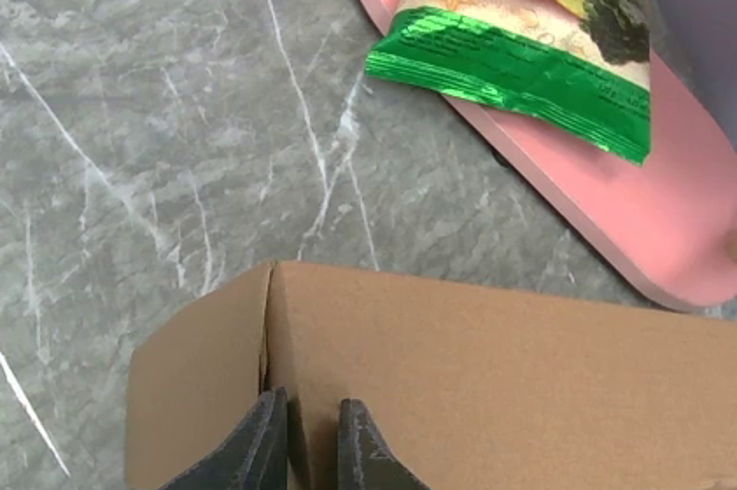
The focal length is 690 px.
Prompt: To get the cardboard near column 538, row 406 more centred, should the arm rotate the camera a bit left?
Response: No

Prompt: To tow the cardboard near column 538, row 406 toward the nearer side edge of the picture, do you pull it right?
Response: Yes

